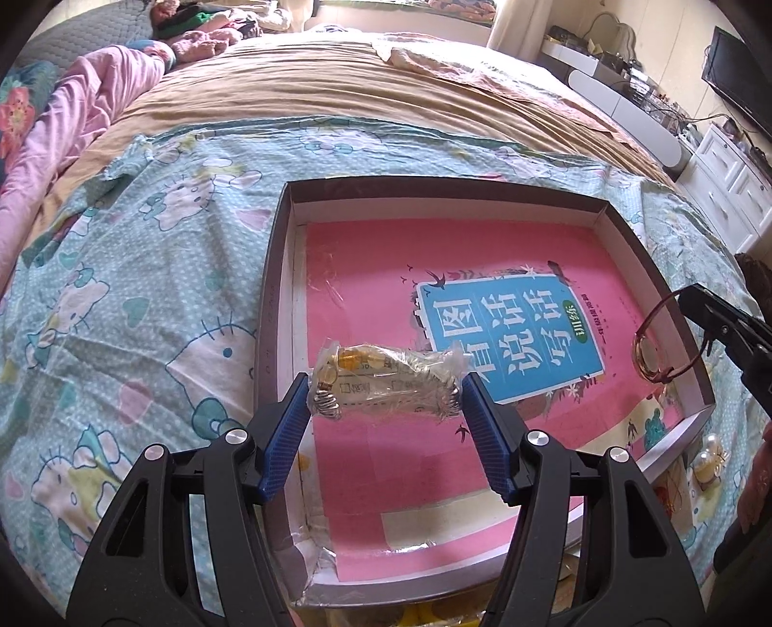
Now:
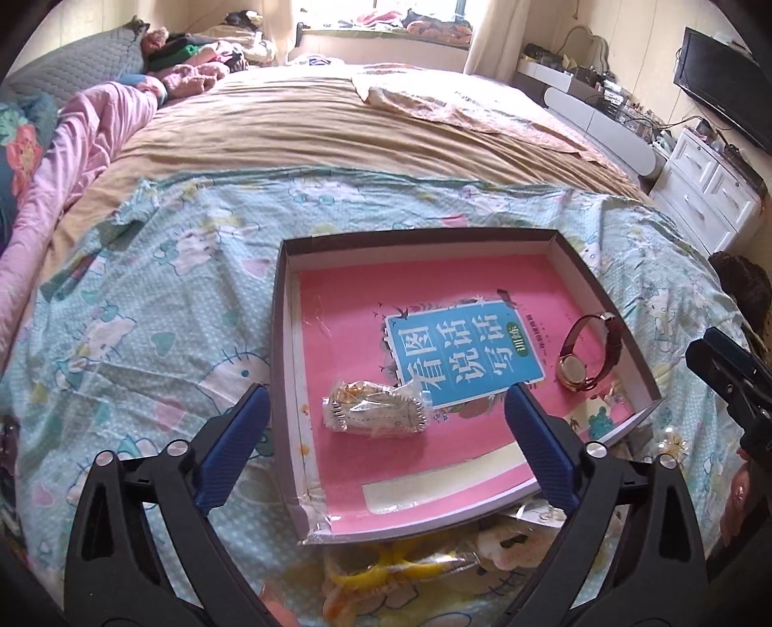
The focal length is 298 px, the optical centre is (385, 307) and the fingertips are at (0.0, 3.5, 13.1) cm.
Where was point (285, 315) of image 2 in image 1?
[284, 274]
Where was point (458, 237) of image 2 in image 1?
[500, 194]
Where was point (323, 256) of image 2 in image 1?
[338, 204]
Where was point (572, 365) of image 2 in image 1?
[648, 351]
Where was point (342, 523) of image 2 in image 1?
[352, 564]
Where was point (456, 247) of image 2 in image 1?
[498, 206]
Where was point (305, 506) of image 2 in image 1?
[302, 544]
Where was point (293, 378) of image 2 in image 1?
[290, 360]
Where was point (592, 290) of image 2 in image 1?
[646, 271]
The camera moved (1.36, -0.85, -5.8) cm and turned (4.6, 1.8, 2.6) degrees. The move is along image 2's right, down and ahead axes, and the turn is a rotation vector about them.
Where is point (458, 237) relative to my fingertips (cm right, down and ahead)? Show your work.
In image 1: (500, 194)
Lens distortion: too large to triangulate
Depth by eye ≈ 28.4 cm
Right of the camera ≈ 7.2 cm
Down from the camera ≈ -7.0 cm
From the fingertips = (right, down, depth) − fingertips = (7.2, -7.0, 28.4) − (0.0, 3.5, 13.1) = (7.2, -10.5, 15.3) cm
Would the fingertips close on that exact spot? no
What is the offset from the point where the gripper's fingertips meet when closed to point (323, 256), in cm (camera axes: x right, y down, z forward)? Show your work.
In image 1: (338, 204)
Lens distortion: too large to triangulate
Depth by eye ≈ 26.2 cm
Right of the camera = (x − centre x) × depth ÷ focal length = (323 − 385) × 26.2 ÷ 298 = -5.5 cm
Down from the camera = (y − centre y) × depth ÷ focal length = (256 − 307) × 26.2 ÷ 298 = -4.5 cm
From the fingertips = (right, down, depth) − fingertips = (-5.5, -4.5, 26.2) − (0.0, 3.5, 13.1) = (-5.5, -8.0, 13.1) cm
Would the fingertips close on that exact spot? no
